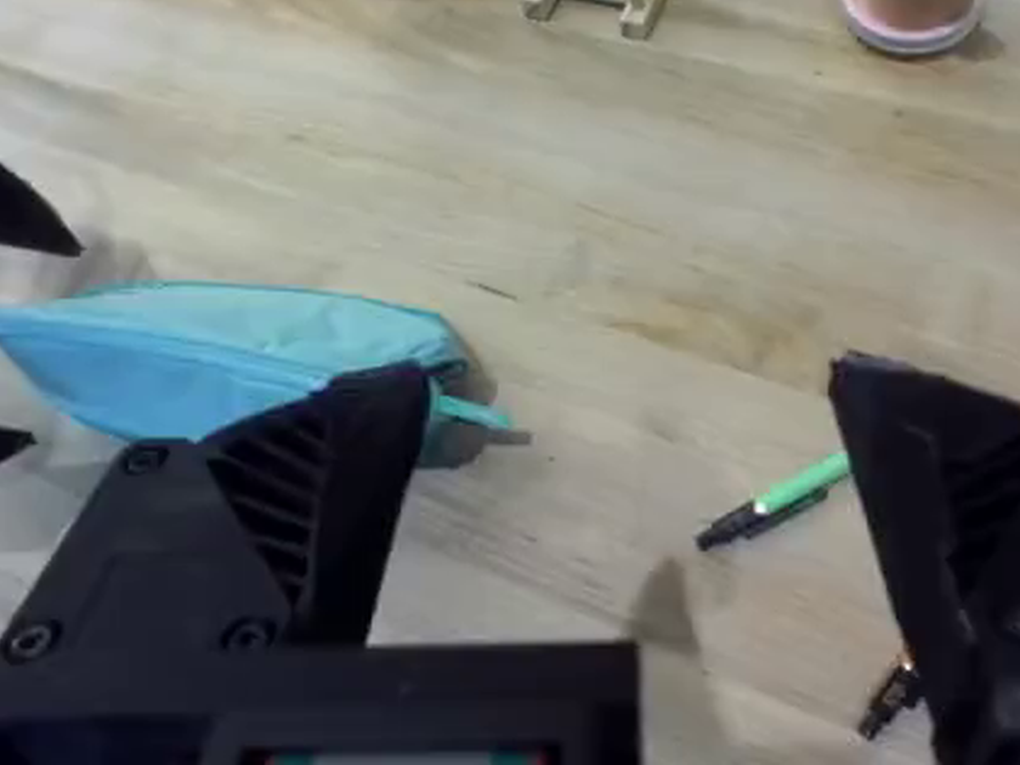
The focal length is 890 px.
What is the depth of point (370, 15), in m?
0.590
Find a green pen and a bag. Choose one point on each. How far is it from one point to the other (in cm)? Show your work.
Green pen: pixel (795, 494), depth ~ 40.6 cm
Bag: pixel (159, 360), depth ~ 40.1 cm
Gap in the image plane ~ 29.5 cm
Depth gap = 40.6 - 40.1 = 0.5 cm
Distance = sqrt(gap in the image plane**2 + depth gap**2) = sqrt(29.5**2 + 0.5**2) = 29.5 cm
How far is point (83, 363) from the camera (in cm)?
41.8
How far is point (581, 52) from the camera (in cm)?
55.2
